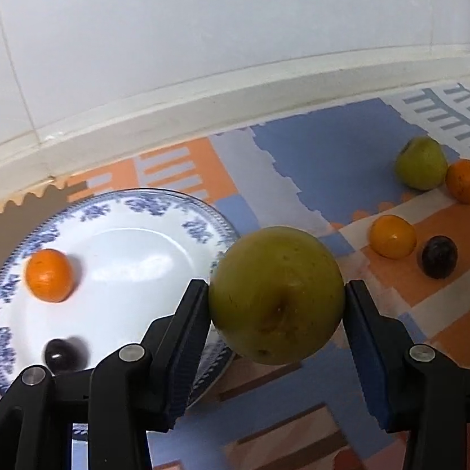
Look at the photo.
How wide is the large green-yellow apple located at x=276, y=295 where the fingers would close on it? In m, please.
From the image, the width of the large green-yellow apple located at x=276, y=295 is estimated at 0.043 m.
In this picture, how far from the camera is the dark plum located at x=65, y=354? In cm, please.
Looking through the camera, the dark plum located at x=65, y=354 is about 16.5 cm away.
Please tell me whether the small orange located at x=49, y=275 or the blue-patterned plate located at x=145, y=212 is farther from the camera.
Of the small orange located at x=49, y=275 and the blue-patterned plate located at x=145, y=212, the more remote from the camera is the blue-patterned plate.
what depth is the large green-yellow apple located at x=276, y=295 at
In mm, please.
The distance between the lens and the large green-yellow apple located at x=276, y=295 is 93 mm.
